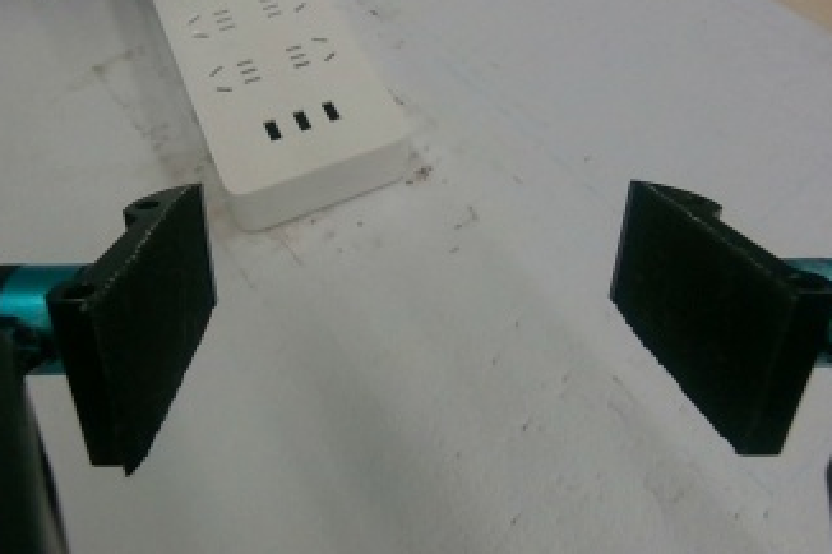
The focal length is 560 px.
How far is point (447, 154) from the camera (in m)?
0.276
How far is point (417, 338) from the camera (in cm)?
22.7
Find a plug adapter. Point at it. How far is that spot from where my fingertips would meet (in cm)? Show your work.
Where the fingertips would meet: at (412, 289), depth ≈ 11.2 cm
Plug adapter: at (304, 126), depth ≈ 24.5 cm
Forward = object depth − fingertip depth = 24.5 − 11.2 = 13.3 cm
Right of the fingertips ≈ -3.7 cm
Down from the fingertips ≈ -6.2 cm
Straight-line distance = √(forward² + right² + down²) = √(13.3² + (-3.7)² + (-6.2)²) = 15.1 cm
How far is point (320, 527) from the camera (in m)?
0.191
